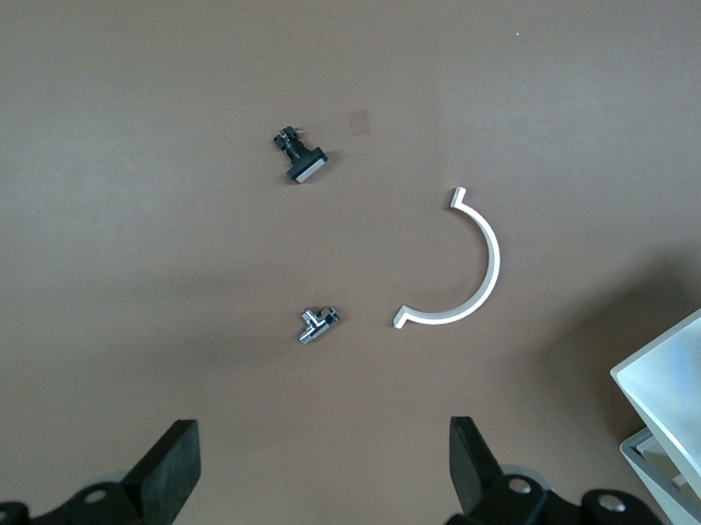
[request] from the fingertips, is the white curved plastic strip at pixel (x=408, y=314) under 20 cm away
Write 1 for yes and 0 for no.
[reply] 0
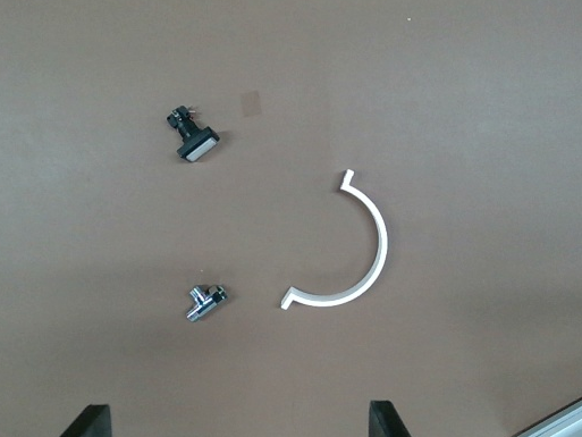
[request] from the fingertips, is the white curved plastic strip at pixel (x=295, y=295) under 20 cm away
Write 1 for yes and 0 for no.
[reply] 0
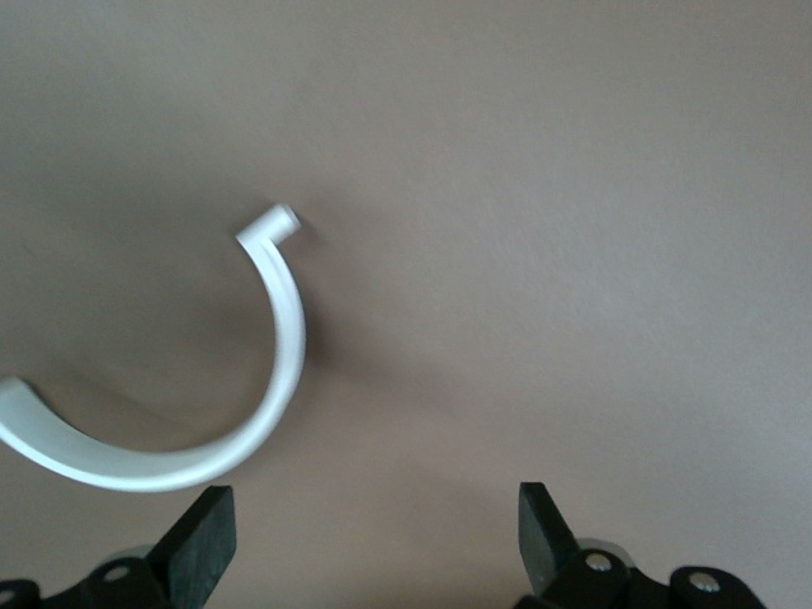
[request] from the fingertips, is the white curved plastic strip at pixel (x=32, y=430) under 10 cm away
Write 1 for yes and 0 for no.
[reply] 0
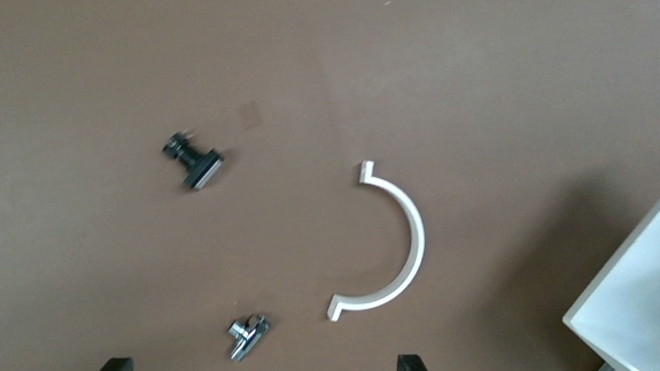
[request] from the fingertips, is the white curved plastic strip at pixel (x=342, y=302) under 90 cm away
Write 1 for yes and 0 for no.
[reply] 1
